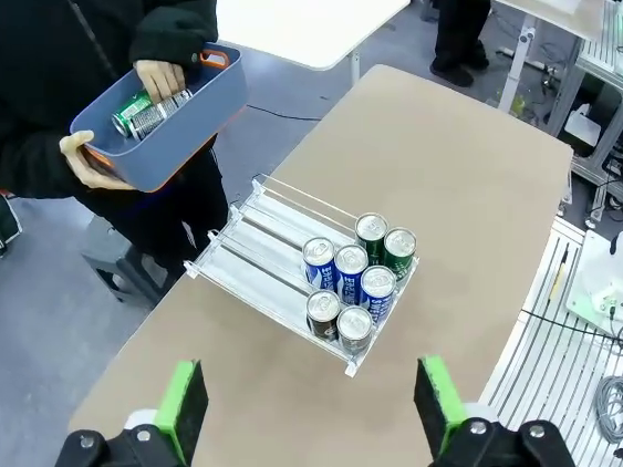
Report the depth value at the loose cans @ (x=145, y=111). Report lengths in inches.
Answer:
~23.2 in
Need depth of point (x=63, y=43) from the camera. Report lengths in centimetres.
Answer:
~52.8 cm
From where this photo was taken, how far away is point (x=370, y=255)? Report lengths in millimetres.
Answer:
~655 mm
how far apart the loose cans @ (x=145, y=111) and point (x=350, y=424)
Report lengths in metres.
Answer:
~0.614 m
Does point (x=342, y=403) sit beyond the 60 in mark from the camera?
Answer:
No
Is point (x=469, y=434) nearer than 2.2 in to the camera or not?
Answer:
No
